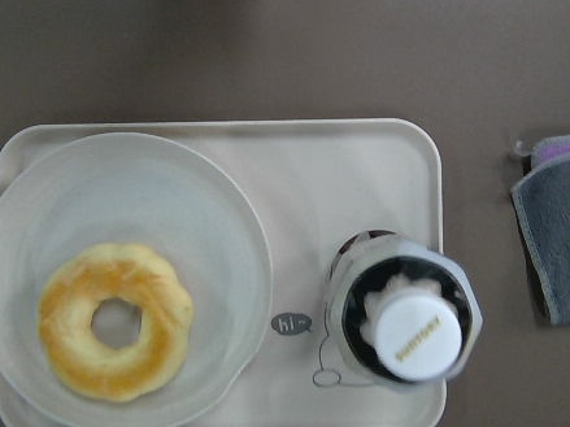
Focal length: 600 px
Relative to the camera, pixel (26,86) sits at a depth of forty-four centimetres.
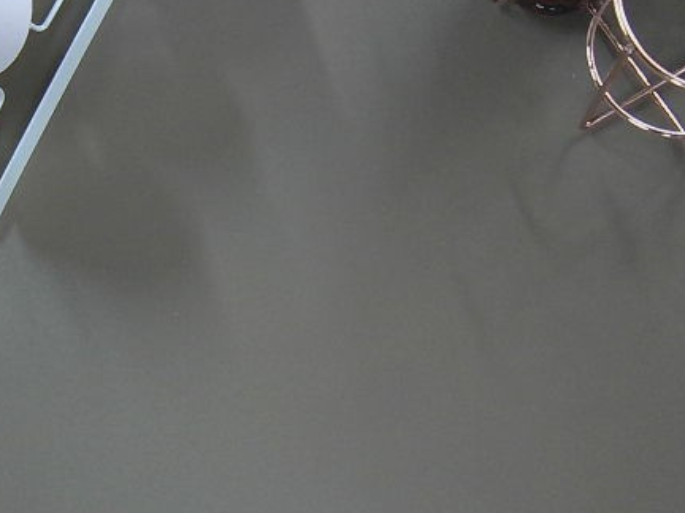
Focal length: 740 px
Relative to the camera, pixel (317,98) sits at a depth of forty-three centimetres.
